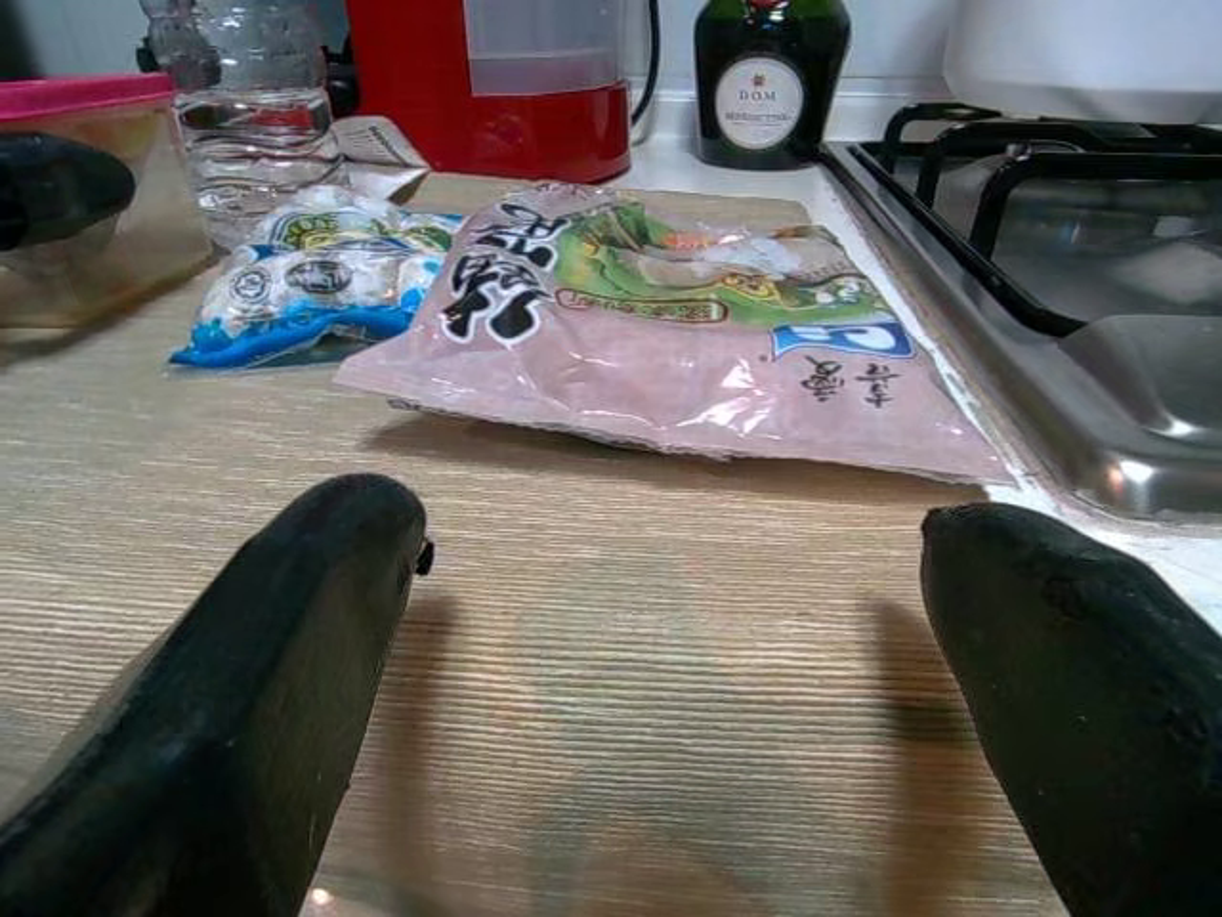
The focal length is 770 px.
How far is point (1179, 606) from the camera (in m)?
0.068
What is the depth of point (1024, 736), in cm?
7.9
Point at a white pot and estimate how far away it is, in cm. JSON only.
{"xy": [1066, 58], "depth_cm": 35.1}
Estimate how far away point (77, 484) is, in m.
0.156
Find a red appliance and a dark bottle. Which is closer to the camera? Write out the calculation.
Red appliance: pixel (503, 86), depth ≈ 39.6 cm
Dark bottle: pixel (770, 56), depth ≈ 45.4 cm
Comparison: 39.6 < 45.4
Closer: red appliance
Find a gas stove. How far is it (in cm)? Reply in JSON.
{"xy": [1058, 323], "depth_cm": 20.9}
